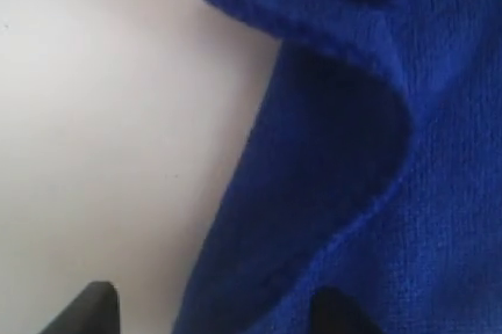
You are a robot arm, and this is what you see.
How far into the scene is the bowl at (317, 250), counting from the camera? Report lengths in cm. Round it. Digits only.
Bowl not visible.
